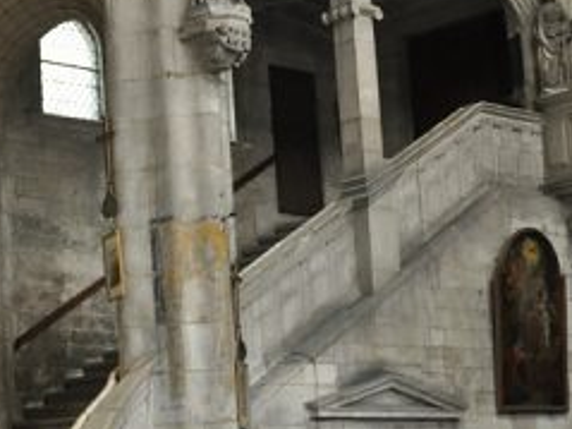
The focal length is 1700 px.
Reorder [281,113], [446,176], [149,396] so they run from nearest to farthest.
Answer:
[149,396] → [446,176] → [281,113]

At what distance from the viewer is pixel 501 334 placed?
55.8 ft

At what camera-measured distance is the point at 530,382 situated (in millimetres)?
17323

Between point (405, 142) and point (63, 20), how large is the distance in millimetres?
7658

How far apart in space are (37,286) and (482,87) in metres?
7.26

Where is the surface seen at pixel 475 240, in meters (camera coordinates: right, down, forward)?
(1.84, 0.26, 16.98)

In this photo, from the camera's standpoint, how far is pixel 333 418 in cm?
1503

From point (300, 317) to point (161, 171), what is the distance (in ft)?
6.59

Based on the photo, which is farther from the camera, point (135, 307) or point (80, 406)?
point (80, 406)

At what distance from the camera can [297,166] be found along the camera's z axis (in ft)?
72.4

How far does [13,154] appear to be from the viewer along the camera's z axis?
59.5ft

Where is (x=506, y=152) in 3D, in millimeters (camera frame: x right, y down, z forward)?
(2241, -638, 17767)

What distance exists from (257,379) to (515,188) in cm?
435

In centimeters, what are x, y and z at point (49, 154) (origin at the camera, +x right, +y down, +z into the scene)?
(-259, -66, 1856)

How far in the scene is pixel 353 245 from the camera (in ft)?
52.4

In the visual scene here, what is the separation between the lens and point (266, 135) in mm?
21707

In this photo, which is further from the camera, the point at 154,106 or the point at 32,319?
the point at 32,319

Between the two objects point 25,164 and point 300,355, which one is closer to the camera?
point 300,355

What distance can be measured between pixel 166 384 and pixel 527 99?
664cm

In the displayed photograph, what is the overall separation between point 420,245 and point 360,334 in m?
1.36

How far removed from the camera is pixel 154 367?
45.5 ft

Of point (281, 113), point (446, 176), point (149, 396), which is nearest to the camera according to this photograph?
point (149, 396)

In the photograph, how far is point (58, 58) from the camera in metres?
19.2
